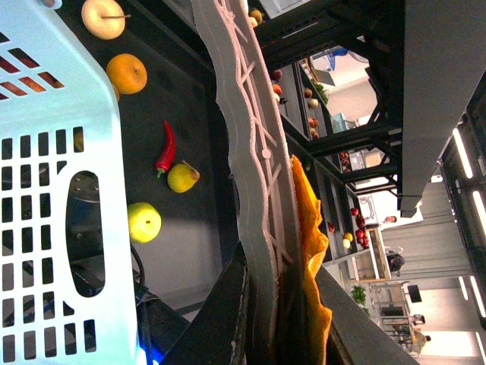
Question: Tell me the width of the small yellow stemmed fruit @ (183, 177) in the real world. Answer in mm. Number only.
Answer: 66

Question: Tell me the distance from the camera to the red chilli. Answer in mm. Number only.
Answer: 750

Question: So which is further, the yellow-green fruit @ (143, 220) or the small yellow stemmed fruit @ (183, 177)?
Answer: small yellow stemmed fruit

